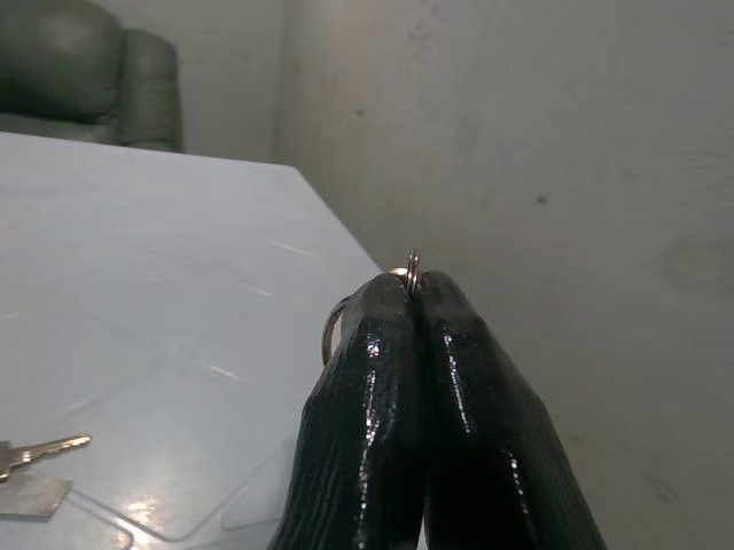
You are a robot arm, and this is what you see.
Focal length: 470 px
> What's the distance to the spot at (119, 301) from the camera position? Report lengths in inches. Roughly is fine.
15
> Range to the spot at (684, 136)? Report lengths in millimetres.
339
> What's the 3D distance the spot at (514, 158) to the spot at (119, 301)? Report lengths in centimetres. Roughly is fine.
41
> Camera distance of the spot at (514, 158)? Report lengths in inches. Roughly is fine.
20
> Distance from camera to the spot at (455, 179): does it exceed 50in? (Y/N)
N
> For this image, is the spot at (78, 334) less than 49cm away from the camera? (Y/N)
Y
